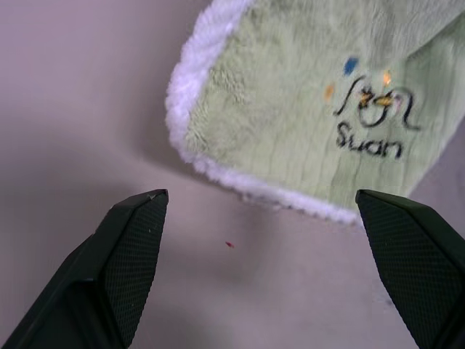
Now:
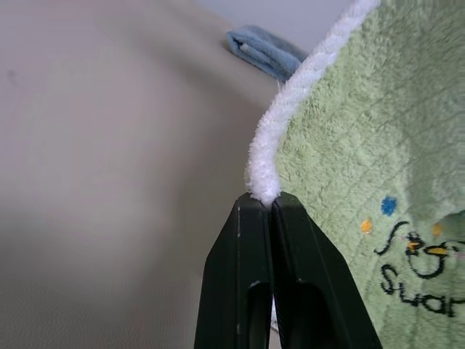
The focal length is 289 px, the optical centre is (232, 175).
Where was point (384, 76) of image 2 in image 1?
out of view
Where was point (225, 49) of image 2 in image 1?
out of view
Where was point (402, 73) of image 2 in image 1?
out of view
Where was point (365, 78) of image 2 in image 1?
out of view
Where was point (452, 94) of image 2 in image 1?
out of view
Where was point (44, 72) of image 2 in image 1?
out of view
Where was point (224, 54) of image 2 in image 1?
out of view
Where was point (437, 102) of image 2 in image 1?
out of view
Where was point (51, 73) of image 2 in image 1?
out of view
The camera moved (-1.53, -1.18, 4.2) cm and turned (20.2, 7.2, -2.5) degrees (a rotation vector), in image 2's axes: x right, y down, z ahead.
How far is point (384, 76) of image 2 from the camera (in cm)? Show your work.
In image 1: out of view, so can't triangulate
Estimated depth: about 12.7 cm
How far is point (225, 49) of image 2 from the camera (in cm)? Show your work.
In image 1: out of view, so can't triangulate
Estimated depth: about 44.0 cm
